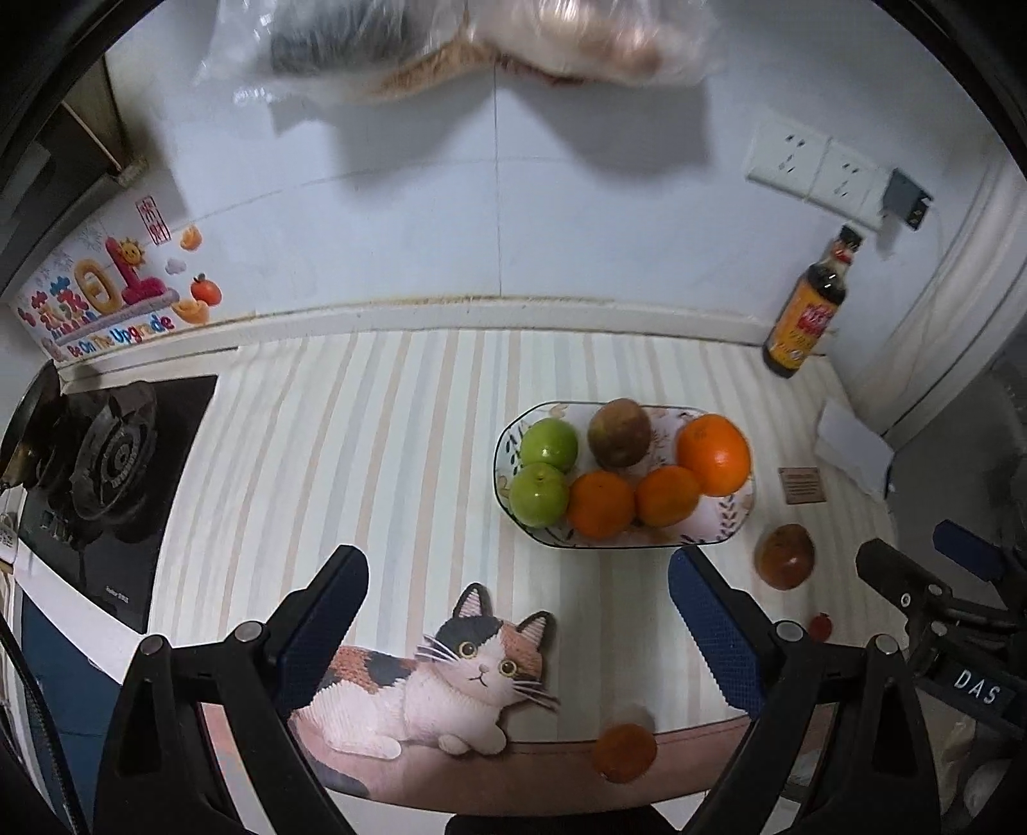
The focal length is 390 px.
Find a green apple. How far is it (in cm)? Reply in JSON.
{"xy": [540, 494], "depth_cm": 31.8}
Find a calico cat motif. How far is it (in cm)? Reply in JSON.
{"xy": [447, 697], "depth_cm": 29.1}
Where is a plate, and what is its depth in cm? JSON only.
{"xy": [714, 520], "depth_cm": 36.4}
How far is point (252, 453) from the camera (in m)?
0.413
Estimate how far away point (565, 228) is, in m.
0.392
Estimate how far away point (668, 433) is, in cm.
41.7
